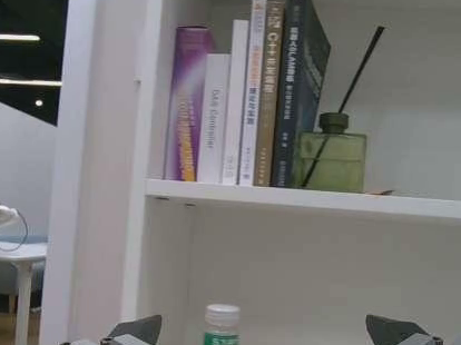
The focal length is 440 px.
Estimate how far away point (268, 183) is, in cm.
53.3
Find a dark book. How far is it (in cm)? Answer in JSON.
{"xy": [305, 45], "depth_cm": 55.6}
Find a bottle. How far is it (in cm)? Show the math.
Location: (222, 316)
Edge pixels: (205, 330), (238, 332)
Apparent span = √((238 − 205)² + (332 − 330)²) = 33 px
Physical span ≈ 3.7 cm
Depth = focal length × physical span ÷ apparent span = 440 × 3.7 ÷ 33 = 49.3 cm
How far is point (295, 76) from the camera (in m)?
0.530
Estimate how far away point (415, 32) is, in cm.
69.1
